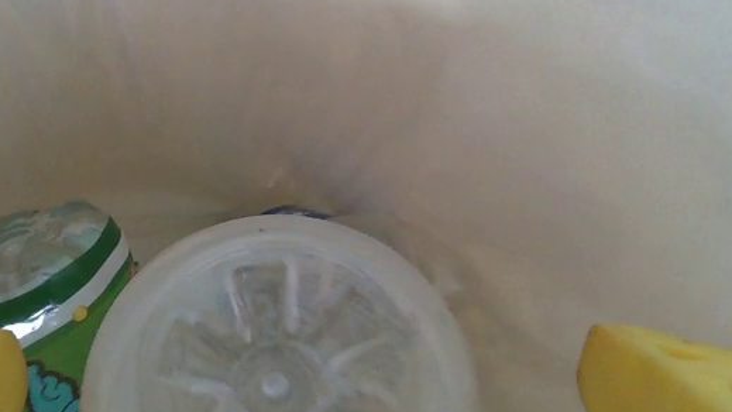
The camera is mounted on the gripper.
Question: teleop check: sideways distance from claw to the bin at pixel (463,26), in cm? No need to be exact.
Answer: Probably 4 cm right.

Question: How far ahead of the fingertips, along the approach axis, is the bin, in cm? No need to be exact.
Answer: 5 cm or so.

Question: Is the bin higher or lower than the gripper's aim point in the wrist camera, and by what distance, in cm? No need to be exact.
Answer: Just 4 cm up.

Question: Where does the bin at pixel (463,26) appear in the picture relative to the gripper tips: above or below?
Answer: The bin at pixel (463,26) appears above the gripper tips in the picture.

